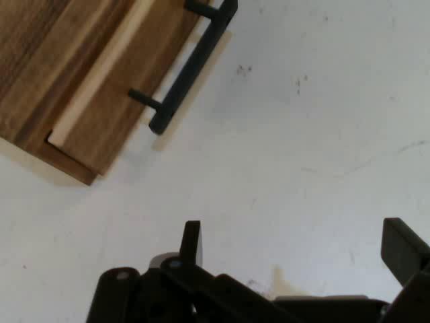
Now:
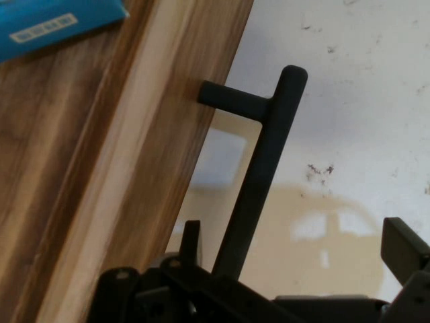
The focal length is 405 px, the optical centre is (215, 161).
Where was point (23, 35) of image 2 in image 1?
out of view
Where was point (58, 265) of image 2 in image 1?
[109, 39]
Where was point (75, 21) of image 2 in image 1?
out of view
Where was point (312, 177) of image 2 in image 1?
[239, 72]
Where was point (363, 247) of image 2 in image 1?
[259, 108]
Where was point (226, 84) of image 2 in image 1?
[202, 21]
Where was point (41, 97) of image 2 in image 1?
out of view
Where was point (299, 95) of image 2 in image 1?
[231, 9]
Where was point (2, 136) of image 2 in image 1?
out of view
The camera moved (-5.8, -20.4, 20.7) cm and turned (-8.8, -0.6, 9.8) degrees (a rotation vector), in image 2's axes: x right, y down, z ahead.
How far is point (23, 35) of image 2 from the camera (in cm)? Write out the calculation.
Match in image 1: out of view, so can't triangulate
Depth ≈ 15.0 cm
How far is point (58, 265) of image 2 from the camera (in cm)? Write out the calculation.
Match in image 1: (109, 39)
Lens distortion: small
Without the rotation = (109, 39) rotated by (8.8, 0.6, -9.8) degrees = (82, -11)
Parallax in y = -11 - 265 = -276 px
Pixels from centre = -11 - 161 = -172 px
Depth = (focal length × move down - pixels from centre × move ahead) / parallax = (405 × (-20.4) - (-172) × 20.7) / (-276) = (-8262 - (-3560.4)) / (-276) = -4701.6 / (-276) = 17.0 cm
